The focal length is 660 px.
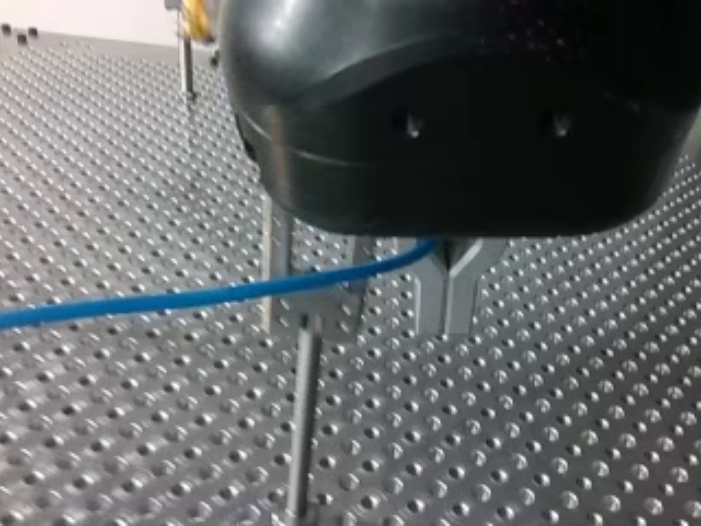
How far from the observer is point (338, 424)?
0.324 metres

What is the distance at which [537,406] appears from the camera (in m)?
0.351

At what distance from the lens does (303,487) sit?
0.262m

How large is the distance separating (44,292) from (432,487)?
24.8 centimetres

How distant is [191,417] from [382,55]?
0.276 m

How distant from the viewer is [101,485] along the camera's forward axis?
0.284m

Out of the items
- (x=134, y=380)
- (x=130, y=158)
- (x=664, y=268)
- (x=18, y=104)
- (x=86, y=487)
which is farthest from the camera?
(x=18, y=104)

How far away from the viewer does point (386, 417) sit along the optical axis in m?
0.330

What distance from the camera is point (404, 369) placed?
362 millimetres

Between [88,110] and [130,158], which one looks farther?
[88,110]

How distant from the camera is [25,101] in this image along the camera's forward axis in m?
0.626

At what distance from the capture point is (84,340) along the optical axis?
14.30 inches

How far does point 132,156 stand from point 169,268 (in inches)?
6.71

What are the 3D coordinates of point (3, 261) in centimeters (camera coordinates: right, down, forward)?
(-20.7, 0.0, 41.4)

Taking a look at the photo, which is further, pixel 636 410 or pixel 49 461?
pixel 636 410

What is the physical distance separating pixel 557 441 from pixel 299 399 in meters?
0.154

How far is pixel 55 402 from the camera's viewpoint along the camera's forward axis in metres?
0.321

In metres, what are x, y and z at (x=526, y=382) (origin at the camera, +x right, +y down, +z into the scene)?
(0.097, 0.066, 0.362)

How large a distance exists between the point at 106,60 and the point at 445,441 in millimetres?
609

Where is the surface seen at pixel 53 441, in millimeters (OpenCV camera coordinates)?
(-132, 80, 305)

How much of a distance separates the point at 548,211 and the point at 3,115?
614mm

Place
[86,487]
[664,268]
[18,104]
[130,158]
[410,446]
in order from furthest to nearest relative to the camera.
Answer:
[18,104] > [130,158] > [664,268] > [410,446] > [86,487]
